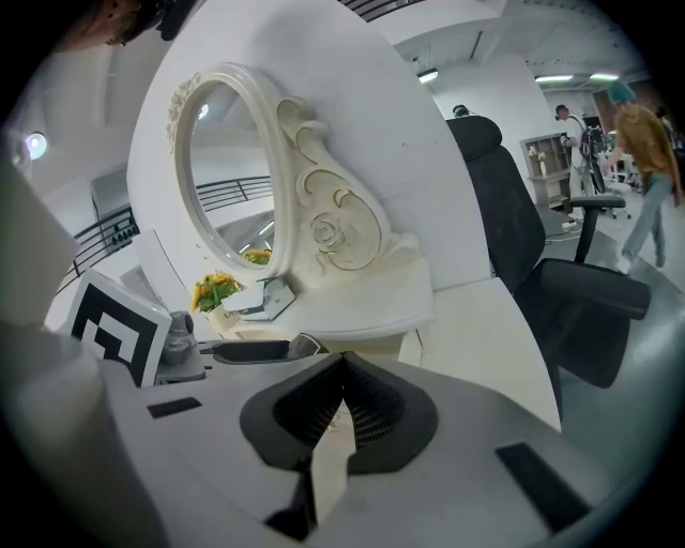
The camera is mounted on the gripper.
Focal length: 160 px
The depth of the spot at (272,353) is 0.175 meters.
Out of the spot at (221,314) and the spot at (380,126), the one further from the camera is the spot at (221,314).
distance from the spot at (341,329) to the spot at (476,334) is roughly 0.182 meters
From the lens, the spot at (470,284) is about 0.250 meters away.
